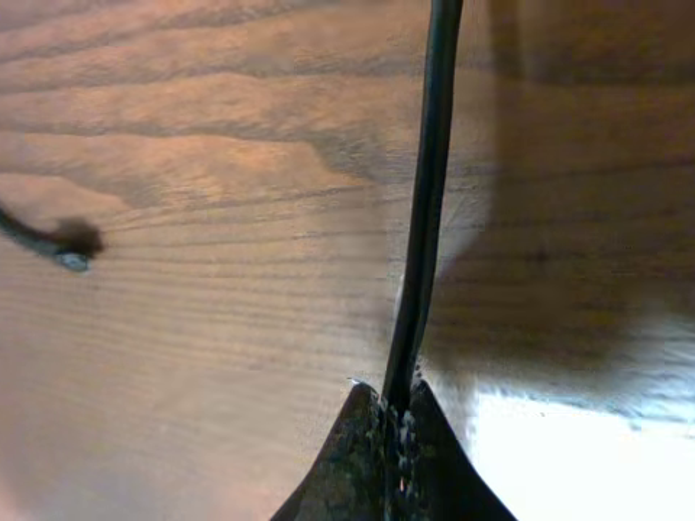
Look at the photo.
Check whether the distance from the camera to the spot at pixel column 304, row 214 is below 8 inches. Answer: Yes.
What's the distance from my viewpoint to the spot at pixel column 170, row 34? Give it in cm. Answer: 12.5 centimeters.
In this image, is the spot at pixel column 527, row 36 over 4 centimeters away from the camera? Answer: Yes.
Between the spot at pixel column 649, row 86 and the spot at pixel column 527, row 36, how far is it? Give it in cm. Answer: 2.2 centimeters.
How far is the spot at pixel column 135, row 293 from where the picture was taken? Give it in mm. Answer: 167 millimeters.
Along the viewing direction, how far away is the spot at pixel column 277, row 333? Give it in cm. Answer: 13.4 centimeters.
